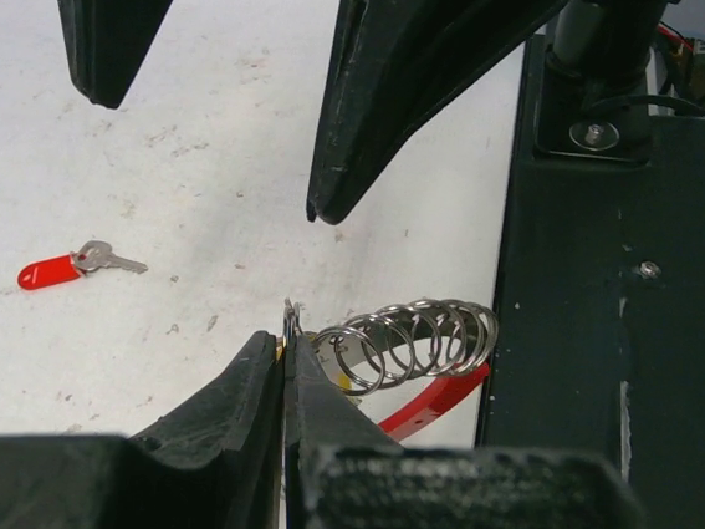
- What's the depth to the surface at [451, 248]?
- roughly 13.3 in
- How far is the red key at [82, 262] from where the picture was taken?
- roughly 13.6 in
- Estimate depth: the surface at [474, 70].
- roughly 5.0 in
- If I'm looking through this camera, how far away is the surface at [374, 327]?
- roughly 6.0 in
